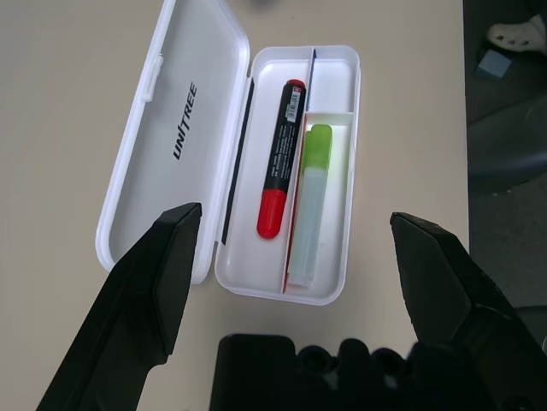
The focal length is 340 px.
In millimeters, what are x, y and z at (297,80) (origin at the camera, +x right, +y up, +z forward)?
(19, 99, 263)

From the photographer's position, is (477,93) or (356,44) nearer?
(356,44)

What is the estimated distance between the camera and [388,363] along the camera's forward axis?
6.2 centimetres

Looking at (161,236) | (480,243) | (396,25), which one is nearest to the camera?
(161,236)

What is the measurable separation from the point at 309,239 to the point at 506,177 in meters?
0.313

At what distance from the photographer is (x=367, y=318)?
0.697 feet

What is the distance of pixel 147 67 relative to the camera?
0.178 m

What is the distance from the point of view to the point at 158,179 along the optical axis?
7.62 inches

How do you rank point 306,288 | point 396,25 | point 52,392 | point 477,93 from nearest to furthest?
point 52,392 → point 306,288 → point 396,25 → point 477,93

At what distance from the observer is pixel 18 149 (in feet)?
1.026

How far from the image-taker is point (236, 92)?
0.266 meters

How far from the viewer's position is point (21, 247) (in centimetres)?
27.8

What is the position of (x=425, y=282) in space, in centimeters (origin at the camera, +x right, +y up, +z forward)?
(4.3, -2.1, 9.6)

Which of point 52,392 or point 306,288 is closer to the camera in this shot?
point 52,392

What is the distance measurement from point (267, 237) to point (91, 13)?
317mm

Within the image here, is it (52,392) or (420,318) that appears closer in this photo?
(52,392)

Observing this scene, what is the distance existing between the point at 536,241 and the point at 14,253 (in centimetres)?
104.9

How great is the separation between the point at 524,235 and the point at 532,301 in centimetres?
16.2

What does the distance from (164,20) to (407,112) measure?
0.176 metres

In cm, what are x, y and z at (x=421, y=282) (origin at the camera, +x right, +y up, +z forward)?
(4.3, -2.2, 9.8)

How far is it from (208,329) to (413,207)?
0.162m

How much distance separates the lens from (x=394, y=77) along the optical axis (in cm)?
26.2

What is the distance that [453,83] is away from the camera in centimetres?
25.0
